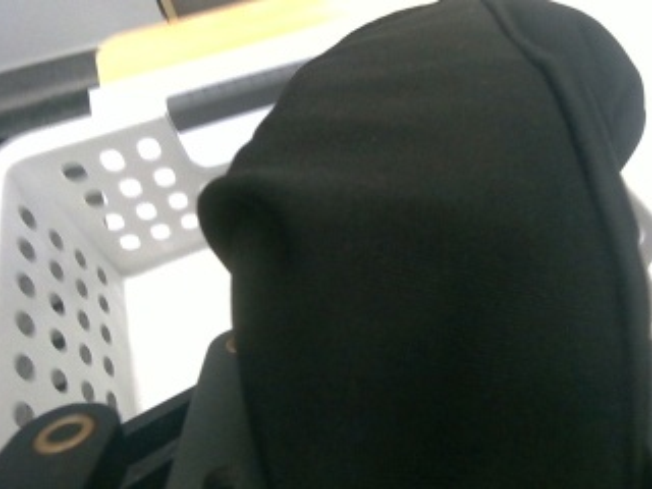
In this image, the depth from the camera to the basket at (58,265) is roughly 17.9cm.
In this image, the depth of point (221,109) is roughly 18.2cm.
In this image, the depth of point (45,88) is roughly 128.9cm.
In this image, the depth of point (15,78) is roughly 127.9cm.
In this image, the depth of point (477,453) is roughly 5.5cm.
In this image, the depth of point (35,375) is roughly 14.2cm.
